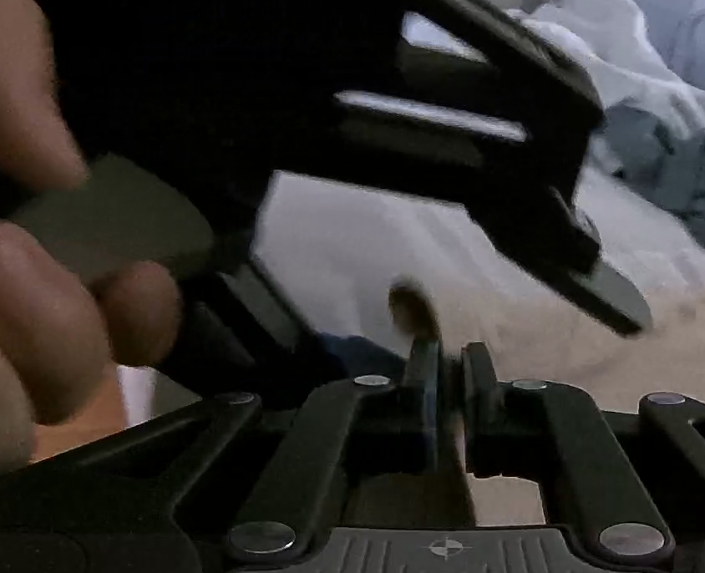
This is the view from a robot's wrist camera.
**depth of the point at x=576, y=96**
~0.112 m

**In this image, which is closer: the point at x=165, y=434 or the point at x=414, y=67?**
The point at x=165, y=434

**Can you tell me which is farther away, the point at x=11, y=448 or the point at x=651, y=362?**
The point at x=651, y=362

**Give the depth of the point at x=498, y=280 relative to the camera.**
~0.261 m

